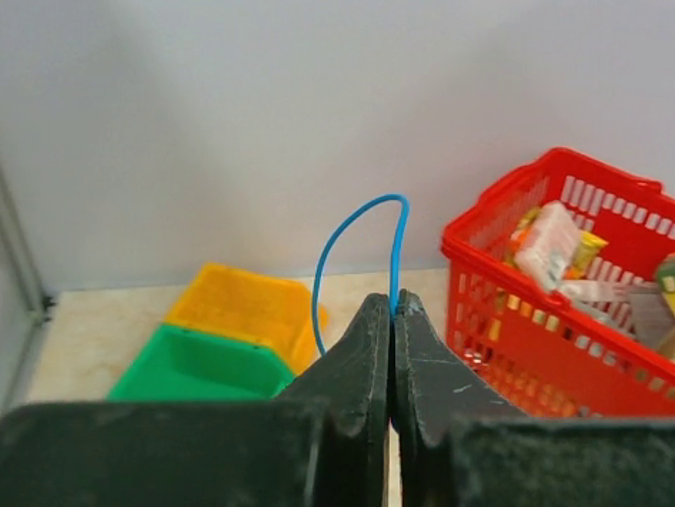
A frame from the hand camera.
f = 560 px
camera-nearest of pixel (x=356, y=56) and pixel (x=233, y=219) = pixel (x=356, y=56)
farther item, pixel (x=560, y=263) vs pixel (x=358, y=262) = pixel (x=358, y=262)
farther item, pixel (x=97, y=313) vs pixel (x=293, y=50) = pixel (x=97, y=313)
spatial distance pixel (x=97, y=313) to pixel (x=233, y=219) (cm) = 22.8
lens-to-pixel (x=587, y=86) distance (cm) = 77.0
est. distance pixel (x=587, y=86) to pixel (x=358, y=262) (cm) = 44.0
